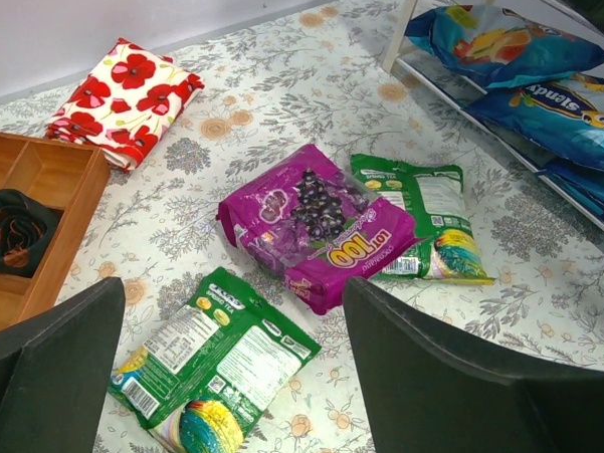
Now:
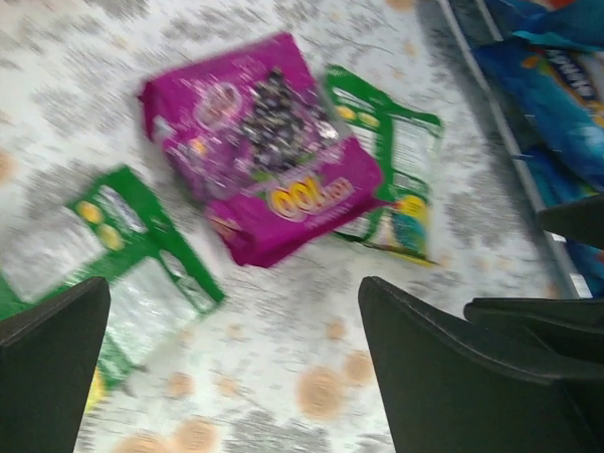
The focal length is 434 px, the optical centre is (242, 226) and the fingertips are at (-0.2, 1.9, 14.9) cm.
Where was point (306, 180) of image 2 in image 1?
[353, 238]
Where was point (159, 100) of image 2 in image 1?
[233, 214]
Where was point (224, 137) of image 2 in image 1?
[284, 225]
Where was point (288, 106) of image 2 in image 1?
[325, 191]
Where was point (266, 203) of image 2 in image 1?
[327, 261]
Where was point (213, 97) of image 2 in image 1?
[270, 201]
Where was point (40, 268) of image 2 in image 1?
[179, 348]
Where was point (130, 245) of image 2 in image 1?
[236, 320]
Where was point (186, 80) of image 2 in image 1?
[248, 196]
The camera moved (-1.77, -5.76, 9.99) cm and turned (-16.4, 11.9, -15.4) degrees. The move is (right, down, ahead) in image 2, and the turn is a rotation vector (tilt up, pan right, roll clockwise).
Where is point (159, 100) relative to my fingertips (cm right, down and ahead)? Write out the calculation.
Match in image 1: (233, 214)
Lens distortion: small
With the camera's turn undone = (233, 214) rotated by (16.4, -11.9, 15.4) degrees = (160, 69)
Shift in y = 69 - 100 = -31 px
Pixels from centre = 69 - 226 = -157 px
Depth = (focal length · move down - pixels from centre · move ahead) / shift = (434 · (-5.76) - (-157) · 9.99) / (-31) = (-2499.84 - (-1568.43)) / (-31) = -931.41 / (-31) = 30.0 cm
Right of the camera = (x - centre x) · depth / focal length = (159 - 242) · 30.0 / 434 = -5.7 cm
Down from the camera = (y - centre y) · depth / focal length = (100 - 226) · 30.0 / 434 = -8.7 cm
Offset = (right, down, depth) - fingertips = (-5.7, -8.7, 30.0) - (-0.2, 1.9, 14.9) = (-5.5, -10.6, 15.1) cm
Is that point where the fingertips would close? no
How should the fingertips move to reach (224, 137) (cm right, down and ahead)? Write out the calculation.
Match in image 1: (284, 225)
Lens distortion: small
With the camera's turn undone = (284, 225) rotated by (16.4, -11.9, 15.4) degrees = (210, 98)
Shift in y = 98 - 137 = -39 px
Pixels from centre = 98 - 226 = -128 px
Depth = (focal length · move down - pixels from centre · move ahead) / shift = (434 · (-5.76) - (-128) · 9.99) / (-39) = (-2499.84 - (-1278.72)) / (-39) = -1221.12 / (-39) = 31.3 cm
Right of the camera = (x - centre x) · depth / focal length = (224 - 242) · 31.3 / 434 = -1.3 cm
Down from the camera = (y - centre y) · depth / focal length = (137 - 226) · 31.3 / 434 = -6.4 cm
Offset = (right, down, depth) - fingertips = (-1.3, -6.4, 31.3) - (-0.2, 1.9, 14.9) = (-1.1, -8.3, 16.4) cm
Is that point where the fingertips would close? no
